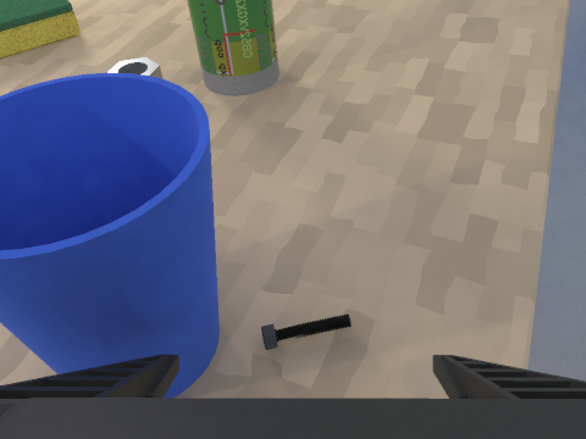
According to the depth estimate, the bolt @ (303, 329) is 22 centimetres from the camera.
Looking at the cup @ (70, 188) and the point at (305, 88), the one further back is the point at (305, 88).
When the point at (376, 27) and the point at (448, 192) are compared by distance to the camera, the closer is the point at (448, 192).
